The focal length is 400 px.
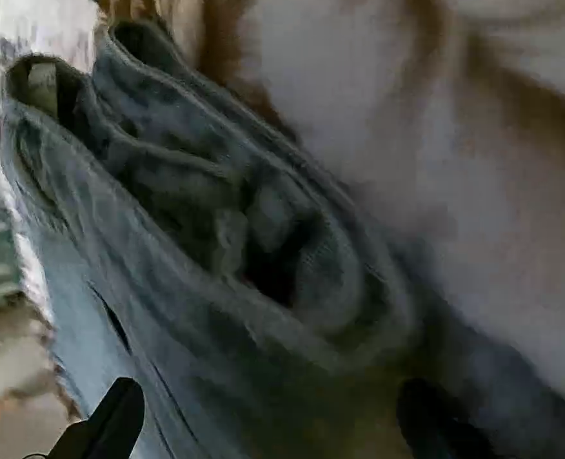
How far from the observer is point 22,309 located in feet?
4.540

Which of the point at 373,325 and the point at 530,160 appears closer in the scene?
the point at 530,160

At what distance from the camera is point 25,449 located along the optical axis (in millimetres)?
1344

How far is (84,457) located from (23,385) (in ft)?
6.157

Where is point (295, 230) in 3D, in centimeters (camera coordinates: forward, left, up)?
(9.9, -0.3, 0.0)

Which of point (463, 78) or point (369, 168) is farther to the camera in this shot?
point (369, 168)

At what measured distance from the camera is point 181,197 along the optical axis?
0.113 metres

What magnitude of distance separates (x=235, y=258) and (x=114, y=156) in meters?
0.059

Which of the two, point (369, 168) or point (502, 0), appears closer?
point (502, 0)

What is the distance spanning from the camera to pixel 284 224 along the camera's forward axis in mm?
100

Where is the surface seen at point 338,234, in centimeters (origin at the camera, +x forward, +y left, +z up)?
(9.1, -1.3, -0.1)

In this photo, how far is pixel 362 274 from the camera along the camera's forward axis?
0.293ft

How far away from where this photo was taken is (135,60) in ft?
0.393

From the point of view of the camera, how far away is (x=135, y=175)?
12.1cm

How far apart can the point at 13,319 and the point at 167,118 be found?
1681 mm

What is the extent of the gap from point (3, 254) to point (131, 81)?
1.558 m

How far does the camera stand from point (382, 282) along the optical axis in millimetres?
88
